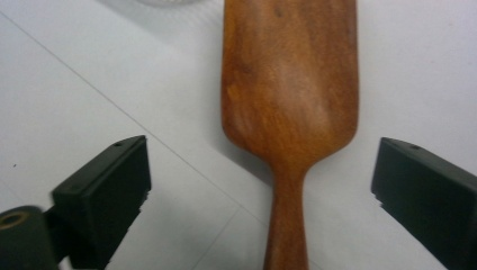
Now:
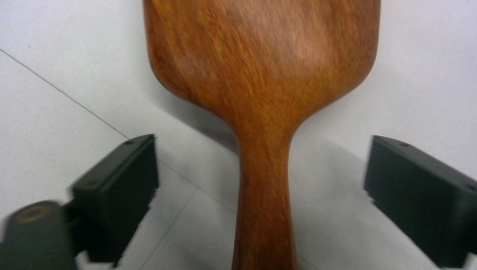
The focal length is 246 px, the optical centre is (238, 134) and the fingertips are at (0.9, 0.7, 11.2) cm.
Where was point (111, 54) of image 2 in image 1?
[188, 114]
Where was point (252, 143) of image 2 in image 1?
[281, 177]
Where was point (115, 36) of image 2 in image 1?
[191, 103]
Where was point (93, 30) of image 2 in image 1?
[178, 99]
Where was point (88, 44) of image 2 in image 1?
[173, 107]
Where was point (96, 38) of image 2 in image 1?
[179, 104]
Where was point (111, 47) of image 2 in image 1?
[188, 110]
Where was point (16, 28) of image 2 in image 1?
[130, 96]
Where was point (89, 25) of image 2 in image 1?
[175, 95]
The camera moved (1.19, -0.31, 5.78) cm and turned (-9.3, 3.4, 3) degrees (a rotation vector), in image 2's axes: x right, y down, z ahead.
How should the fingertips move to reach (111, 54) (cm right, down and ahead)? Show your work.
Match in image 1: (188, 114)
Lens distortion: small
Corrected for the turn = (188, 114) rotated by (9.3, -3.4, -3) degrees = (169, 76)
Disparity in x = 169 - 111 = 58 px
Pixels from centre = 169 - 238 = -69 px
Depth = (focal length * move right - pixels from centre * move ahead) / disparity = (246 * 1.19 - (-69) * 5.78) / 58 = (292.74 - (-398.82)) / 58 = 691.56 / 58 = 11.9 cm
Right of the camera = (x - centre x) * depth / focal length = (111 - 238) * 11.9 / 246 = -6.1 cm
Down from the camera = (y - centre y) * depth / focal length = (54 - 134) * 11.9 / 246 = -3.9 cm
From the fingertips = (right, down, depth) - fingertips = (-6.1, -3.9, 11.9) - (0.9, 0.7, 11.2) = (-7.0, -4.6, 0.7) cm
Between the fingers? no
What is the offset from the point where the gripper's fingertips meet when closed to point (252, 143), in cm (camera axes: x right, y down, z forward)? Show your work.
Match in image 1: (281, 177)
Lens distortion: small
Corrected for the turn = (281, 177) rotated by (9.3, -3.4, -3) degrees = (267, 135)
Disparity in x = 267 - 252 = 15 px
Pixels from centre = 267 - 238 = 29 px
Depth = (focal length * move right - pixels from centre * move ahead) / disparity = (246 * 1.19 - 29 * 5.78) / 15 = (292.74 - 167.62) / 15 = 125.12 / 15 = 8.3 cm
Right of the camera = (x - centre x) * depth / focal length = (252 - 238) * 8.3 / 246 = 0.5 cm
Down from the camera = (y - centre y) * depth / focal length = (143 - 134) * 8.3 / 246 = 0.3 cm
From the fingertips = (right, down, depth) - fingertips = (0.5, 0.3, 8.3) - (0.9, 0.7, 11.2) = (-0.4, -0.4, -2.9) cm
Between the fingers? maybe
